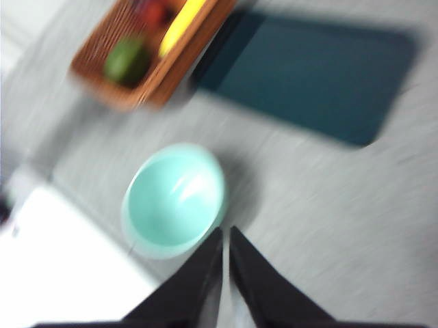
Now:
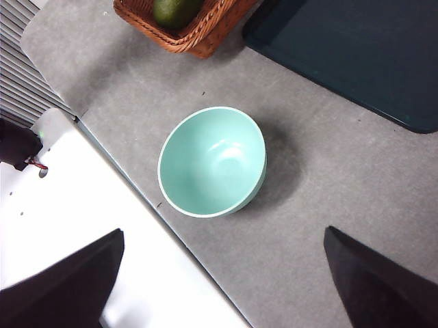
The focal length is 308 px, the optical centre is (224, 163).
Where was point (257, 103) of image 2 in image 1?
[211, 142]
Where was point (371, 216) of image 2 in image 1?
[326, 229]
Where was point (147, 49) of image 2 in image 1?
[106, 104]
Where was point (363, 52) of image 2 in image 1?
[297, 86]
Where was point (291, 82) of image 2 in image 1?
[240, 118]
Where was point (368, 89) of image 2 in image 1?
[305, 116]
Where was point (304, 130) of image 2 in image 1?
[257, 159]
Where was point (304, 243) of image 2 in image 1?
[271, 264]
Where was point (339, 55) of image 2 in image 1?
[277, 90]
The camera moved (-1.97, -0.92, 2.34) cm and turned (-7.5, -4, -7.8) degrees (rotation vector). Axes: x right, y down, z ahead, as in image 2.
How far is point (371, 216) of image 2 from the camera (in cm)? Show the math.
In image 1: (326, 229)
Lens distortion: small
With the camera's turn undone = (326, 229) rotated by (7.5, 4, 7.8) degrees = (341, 204)
Shift in x = 341 - 371 = -30 px
Pixels from centre = 341 - 224 = 117 px
Depth = (focal length * move right - pixels from centre * move ahead) / shift = (308 * (-1.97) - 117 * 2.34) / (-30) = (-606.76 - 273.78) / (-30) = -880.54 / (-30) = 29.4 cm
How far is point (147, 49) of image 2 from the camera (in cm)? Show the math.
In image 1: (106, 104)
Lens distortion: small
With the camera's turn undone = (106, 104) rotated by (7.5, 4, 7.8) degrees = (138, 48)
Shift in x = 138 - 147 = -9 px, too small to triangulate
Depth: about 48.6 cm
